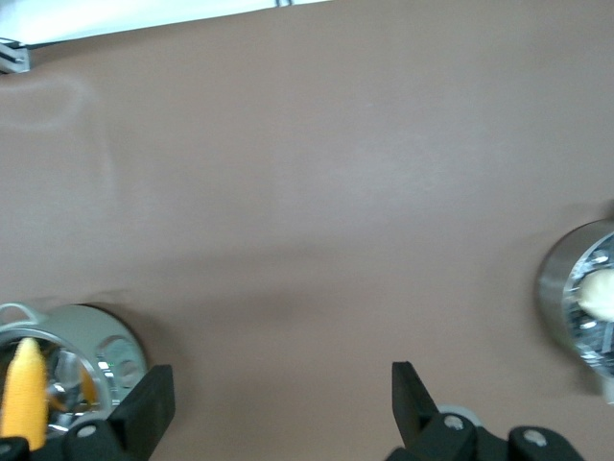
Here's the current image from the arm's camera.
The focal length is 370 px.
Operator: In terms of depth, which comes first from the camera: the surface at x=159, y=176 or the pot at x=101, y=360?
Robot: the pot at x=101, y=360
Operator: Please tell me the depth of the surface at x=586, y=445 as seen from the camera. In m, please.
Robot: 0.604 meters
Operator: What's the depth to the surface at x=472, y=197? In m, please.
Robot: 0.590 meters
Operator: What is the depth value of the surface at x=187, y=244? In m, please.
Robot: 0.639 meters
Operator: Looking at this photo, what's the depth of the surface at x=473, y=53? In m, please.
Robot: 0.572 meters
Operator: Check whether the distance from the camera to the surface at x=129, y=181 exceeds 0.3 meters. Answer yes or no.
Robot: yes
